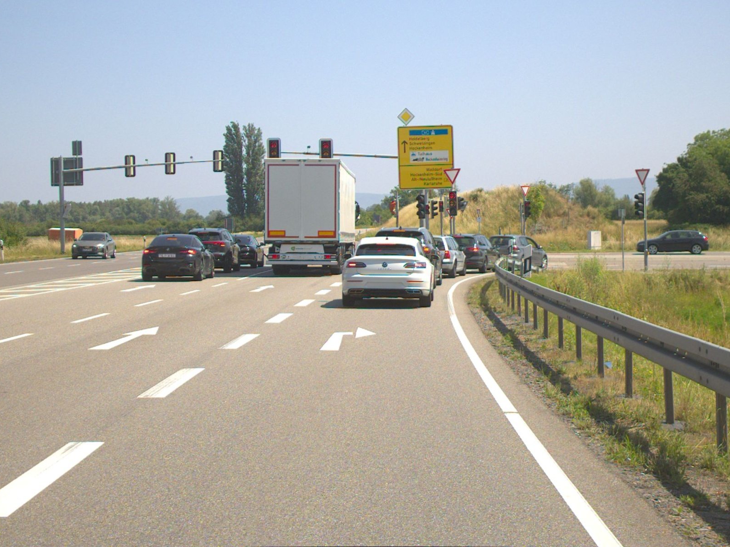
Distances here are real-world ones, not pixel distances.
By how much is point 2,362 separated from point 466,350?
19.1 ft

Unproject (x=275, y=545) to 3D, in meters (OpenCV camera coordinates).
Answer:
(-0.44, 1.33, 7.69)

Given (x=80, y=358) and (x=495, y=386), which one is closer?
(x=495, y=386)

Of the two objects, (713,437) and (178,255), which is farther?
(178,255)

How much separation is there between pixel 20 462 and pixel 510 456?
329cm

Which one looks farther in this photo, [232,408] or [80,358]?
[80,358]

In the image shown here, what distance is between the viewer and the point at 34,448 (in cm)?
1117

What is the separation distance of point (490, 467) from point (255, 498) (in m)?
1.91

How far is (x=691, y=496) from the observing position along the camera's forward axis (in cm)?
925

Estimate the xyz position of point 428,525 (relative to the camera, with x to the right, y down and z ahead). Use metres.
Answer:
(0.33, 1.31, 8.18)

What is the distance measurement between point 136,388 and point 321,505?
21.9 ft

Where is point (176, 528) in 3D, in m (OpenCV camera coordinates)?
(-0.98, 1.32, 8.13)

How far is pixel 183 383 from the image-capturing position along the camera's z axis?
15.7 metres

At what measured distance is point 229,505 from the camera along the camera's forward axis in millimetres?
8639

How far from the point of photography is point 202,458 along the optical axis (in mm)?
10488

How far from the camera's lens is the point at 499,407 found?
1363 centimetres

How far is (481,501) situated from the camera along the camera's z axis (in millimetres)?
8951

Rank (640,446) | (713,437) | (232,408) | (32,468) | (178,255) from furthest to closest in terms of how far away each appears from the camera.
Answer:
1. (178,255)
2. (232,408)
3. (713,437)
4. (640,446)
5. (32,468)

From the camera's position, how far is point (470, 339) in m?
22.2

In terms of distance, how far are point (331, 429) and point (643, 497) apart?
3639 mm

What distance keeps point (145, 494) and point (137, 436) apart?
2628 millimetres

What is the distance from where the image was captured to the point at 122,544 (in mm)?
7681

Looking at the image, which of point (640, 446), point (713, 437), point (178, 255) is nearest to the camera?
point (640, 446)
